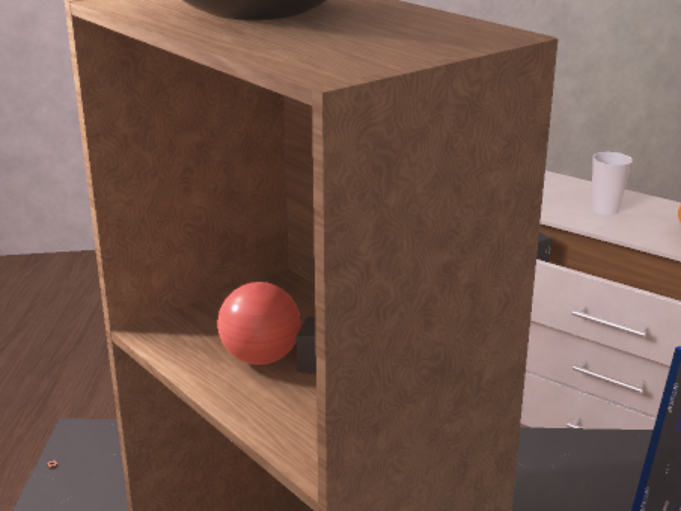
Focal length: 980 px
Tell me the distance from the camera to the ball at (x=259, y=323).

Approx. 75.8 centimetres.

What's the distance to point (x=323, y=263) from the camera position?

Approx. 55.8 centimetres.

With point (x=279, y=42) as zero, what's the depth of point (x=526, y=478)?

Approx. 50.2 centimetres.

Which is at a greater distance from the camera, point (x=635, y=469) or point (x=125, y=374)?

Point (x=635, y=469).

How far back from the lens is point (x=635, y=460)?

Approx. 114.3 centimetres.

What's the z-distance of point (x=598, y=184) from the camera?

Approx. 199.8 centimetres.

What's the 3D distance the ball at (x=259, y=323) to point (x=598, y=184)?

Approx. 138.9 centimetres.

